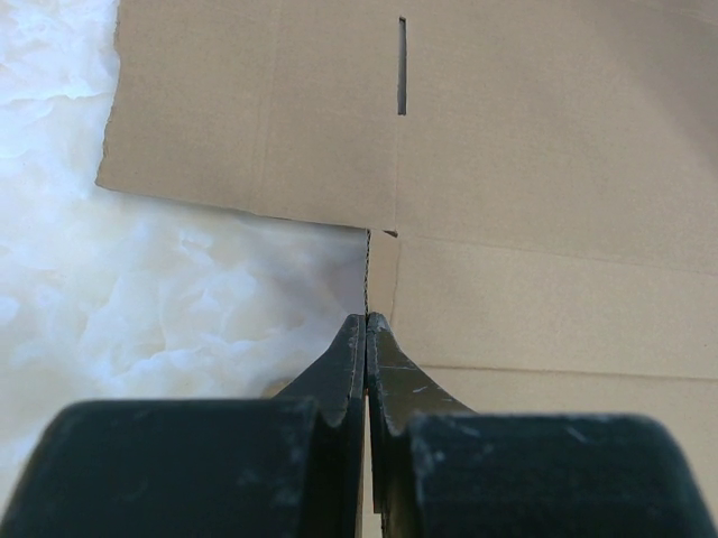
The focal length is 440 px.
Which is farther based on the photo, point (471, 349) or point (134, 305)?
point (471, 349)

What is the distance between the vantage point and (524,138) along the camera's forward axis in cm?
23.7

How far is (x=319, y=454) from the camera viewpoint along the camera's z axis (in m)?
0.04

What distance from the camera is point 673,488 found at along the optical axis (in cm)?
3.0

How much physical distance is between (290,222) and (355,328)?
8.6 centimetres

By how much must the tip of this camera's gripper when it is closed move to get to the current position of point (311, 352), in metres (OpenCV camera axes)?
(-0.024, 0.017, 0.042)

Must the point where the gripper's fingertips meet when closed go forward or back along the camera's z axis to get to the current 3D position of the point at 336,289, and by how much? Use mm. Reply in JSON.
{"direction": "forward", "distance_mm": 50}

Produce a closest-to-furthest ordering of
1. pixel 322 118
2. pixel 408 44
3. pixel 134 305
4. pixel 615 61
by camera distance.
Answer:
pixel 134 305, pixel 322 118, pixel 408 44, pixel 615 61

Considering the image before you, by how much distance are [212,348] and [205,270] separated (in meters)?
0.03

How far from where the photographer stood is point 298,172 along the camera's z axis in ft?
0.66

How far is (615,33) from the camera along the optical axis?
271mm

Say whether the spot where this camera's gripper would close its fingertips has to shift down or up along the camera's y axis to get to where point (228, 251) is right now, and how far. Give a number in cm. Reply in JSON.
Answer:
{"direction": "up", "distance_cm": 2.7}

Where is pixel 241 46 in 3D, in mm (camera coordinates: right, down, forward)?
(-58, -106, 206)

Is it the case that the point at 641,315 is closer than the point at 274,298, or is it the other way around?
the point at 274,298

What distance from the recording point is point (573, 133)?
0.25 metres

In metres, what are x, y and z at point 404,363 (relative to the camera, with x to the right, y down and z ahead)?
(0.009, 0.021, 0.100)

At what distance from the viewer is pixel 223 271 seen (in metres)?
0.19

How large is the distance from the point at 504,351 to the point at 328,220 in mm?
106

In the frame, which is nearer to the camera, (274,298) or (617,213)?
(274,298)

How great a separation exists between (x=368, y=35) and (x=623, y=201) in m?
0.17

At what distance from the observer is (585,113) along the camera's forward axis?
0.825ft

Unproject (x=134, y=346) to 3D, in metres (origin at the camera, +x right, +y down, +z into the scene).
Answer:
(-0.092, 0.031, 0.174)

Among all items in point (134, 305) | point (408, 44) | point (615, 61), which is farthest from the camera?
point (615, 61)

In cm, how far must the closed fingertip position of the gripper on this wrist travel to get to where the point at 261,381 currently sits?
6.3

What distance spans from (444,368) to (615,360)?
3.87 inches

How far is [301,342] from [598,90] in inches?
8.93

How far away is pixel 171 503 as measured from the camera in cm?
3.0
